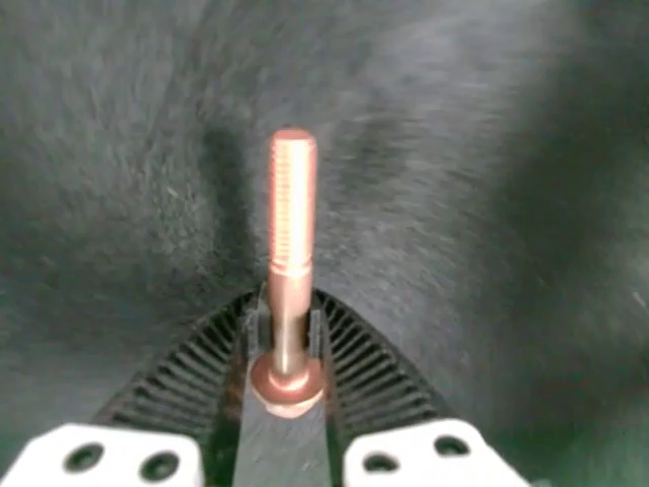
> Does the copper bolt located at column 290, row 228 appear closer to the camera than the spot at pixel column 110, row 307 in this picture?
Yes
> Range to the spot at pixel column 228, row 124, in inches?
Approx. 5.2 inches
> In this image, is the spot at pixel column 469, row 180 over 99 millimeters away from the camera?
Yes
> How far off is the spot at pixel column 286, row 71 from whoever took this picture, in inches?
Approx. 4.9 inches
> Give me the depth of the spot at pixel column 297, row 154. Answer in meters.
Approx. 0.101 meters
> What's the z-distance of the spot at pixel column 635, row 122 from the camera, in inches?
Approx. 5.1 inches
